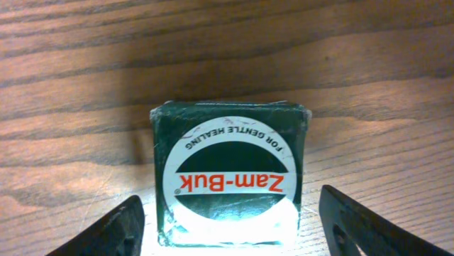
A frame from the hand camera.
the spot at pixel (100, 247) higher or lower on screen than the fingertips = lower
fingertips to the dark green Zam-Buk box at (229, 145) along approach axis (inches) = 0.3
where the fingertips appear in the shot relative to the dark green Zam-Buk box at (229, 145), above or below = below
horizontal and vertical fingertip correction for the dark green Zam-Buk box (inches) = right 0.1, then up 1.0
